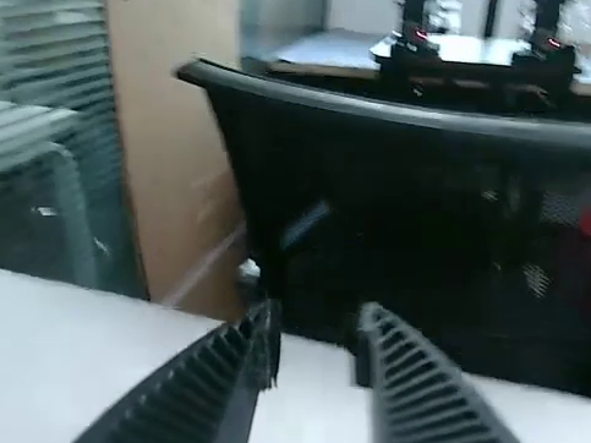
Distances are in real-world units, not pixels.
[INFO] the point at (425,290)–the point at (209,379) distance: 0.50 m.
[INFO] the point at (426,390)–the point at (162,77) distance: 0.88 m.
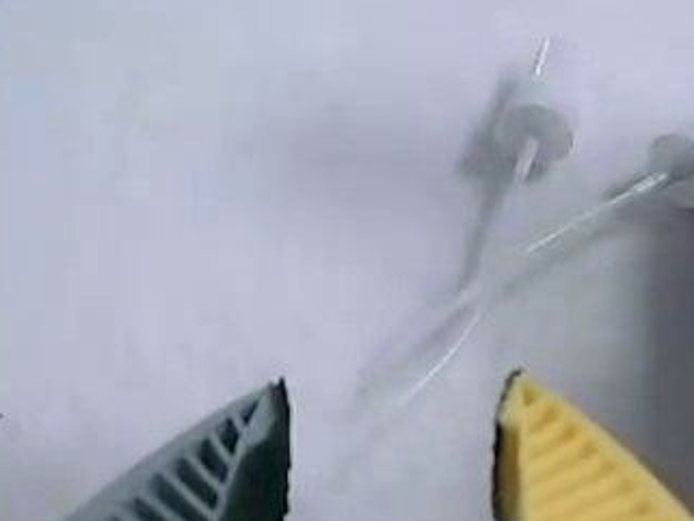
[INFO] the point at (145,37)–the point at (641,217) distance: 0.15 m.
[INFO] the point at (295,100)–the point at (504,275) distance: 0.08 m.
